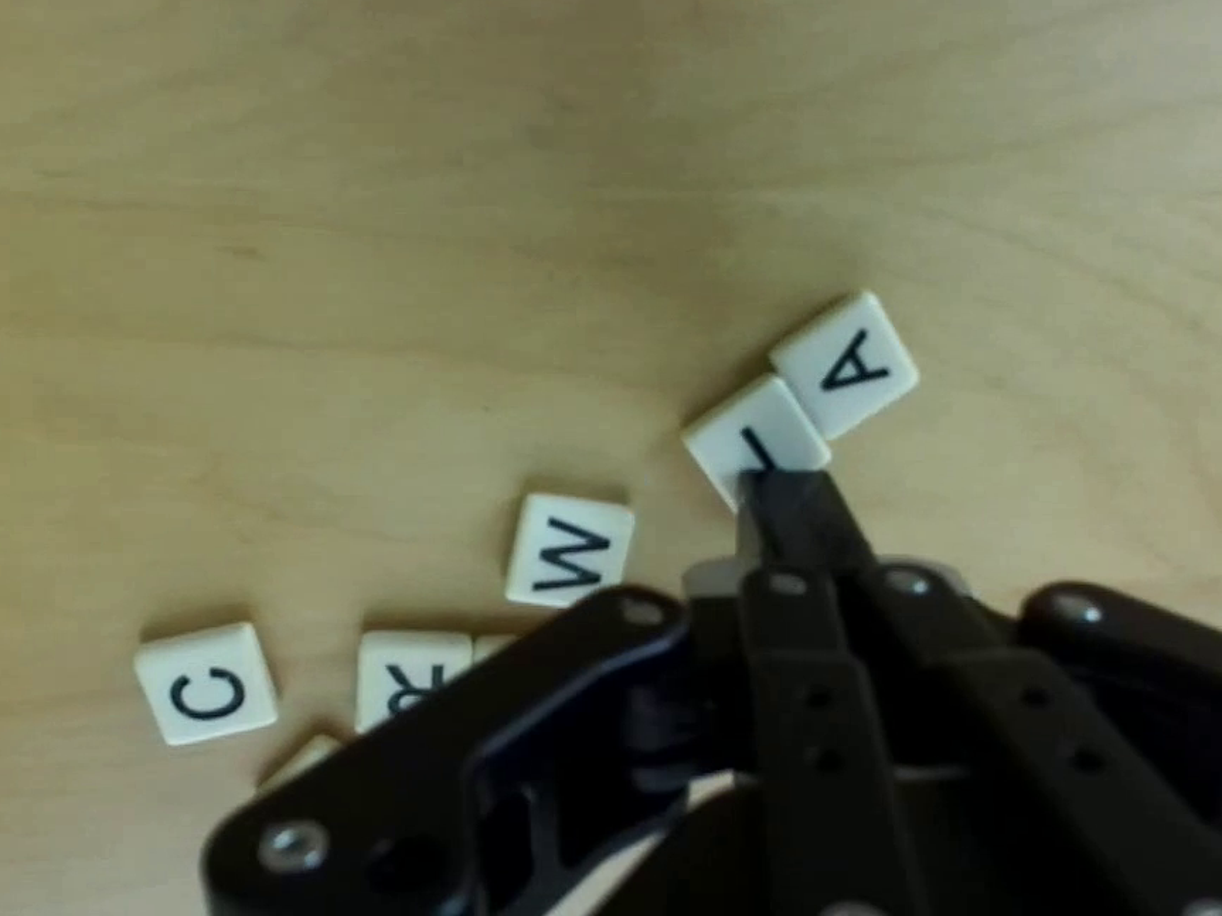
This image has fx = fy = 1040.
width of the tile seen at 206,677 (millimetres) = 19
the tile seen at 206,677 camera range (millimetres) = 167
